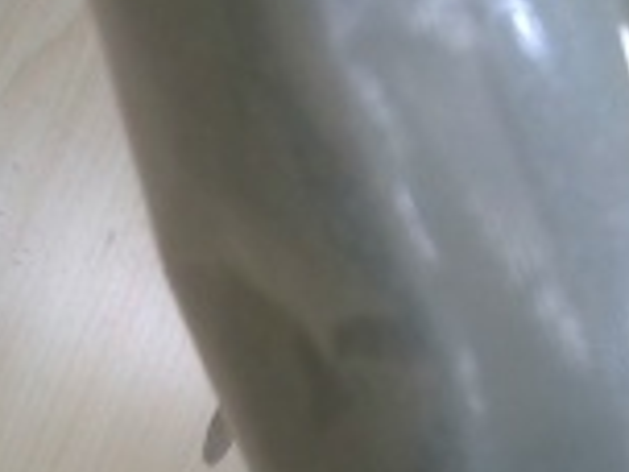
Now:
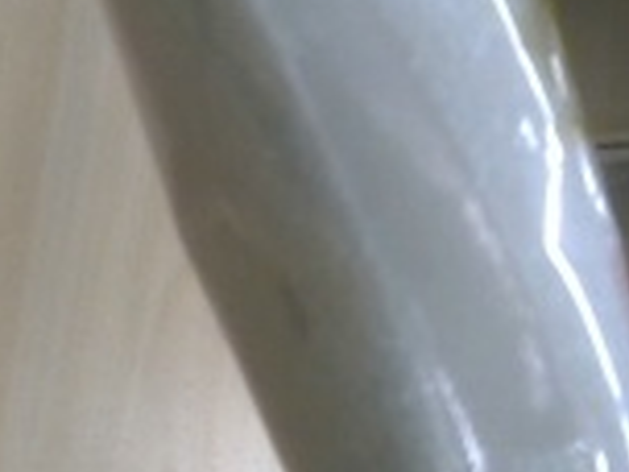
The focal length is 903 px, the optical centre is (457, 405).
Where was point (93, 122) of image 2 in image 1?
out of view
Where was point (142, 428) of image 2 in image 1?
out of view
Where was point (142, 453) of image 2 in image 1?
out of view
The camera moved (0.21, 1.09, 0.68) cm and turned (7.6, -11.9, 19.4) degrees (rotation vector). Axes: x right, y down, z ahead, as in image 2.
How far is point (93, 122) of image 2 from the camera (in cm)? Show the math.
Same point in image 1: out of view, so can't triangulate
Depth ≈ 24.0 cm
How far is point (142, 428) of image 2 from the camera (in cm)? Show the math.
Same point in image 1: out of view, so can't triangulate
Depth ≈ 25.9 cm
